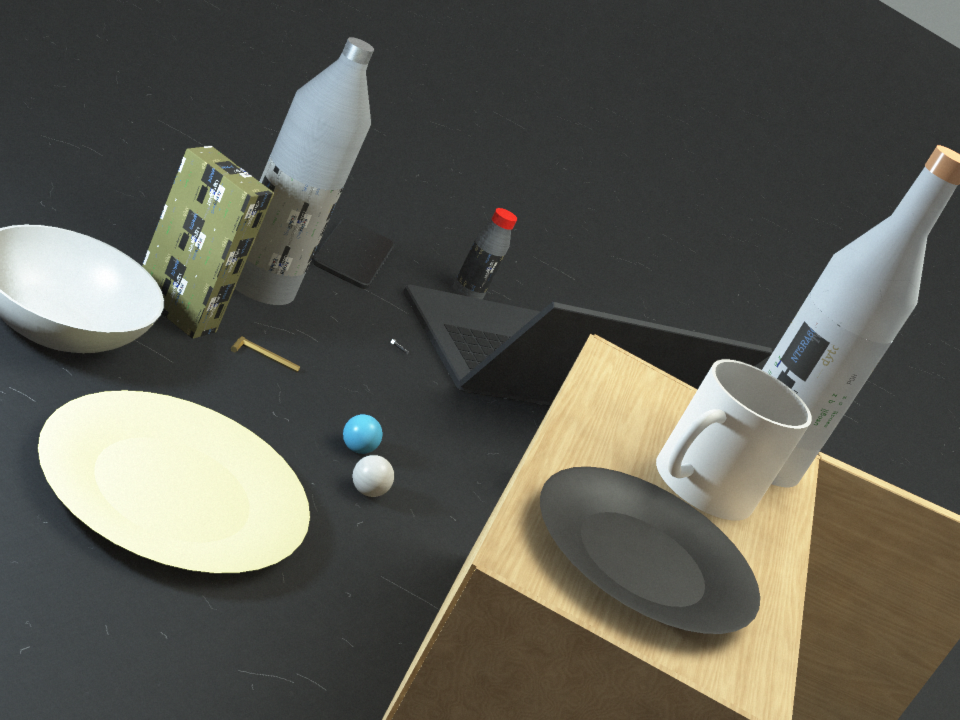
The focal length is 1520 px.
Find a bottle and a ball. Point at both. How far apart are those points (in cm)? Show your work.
Bottle: at (308, 174), depth ≈ 164.7 cm
Ball: at (373, 476), depth ≈ 146.4 cm
Gap across the image ≈ 32.5 cm
Depth gap = 164.7 − 146.4 = 18.3 cm
Straight-line distance = √(gap across the image² + depth gap²) = √(32.5² + 18.3²) = 37.3 cm
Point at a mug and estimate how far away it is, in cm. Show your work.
Pixel: (733, 440)
Edges: (685, 410), (779, 470)
Size in pixels = √((779 − 685)² + (470 − 410)²) = 112 px
Actual size ≈ 8.5 cm
Depth = focal length × actual size ÷ size in pixels = 1520 × 8.5 ÷ 112 = 115.4 cm
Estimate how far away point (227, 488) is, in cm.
139.3
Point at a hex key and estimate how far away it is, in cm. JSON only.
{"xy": [264, 353], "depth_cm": 162.3}
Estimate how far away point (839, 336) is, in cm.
119.8
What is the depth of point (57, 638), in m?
1.149
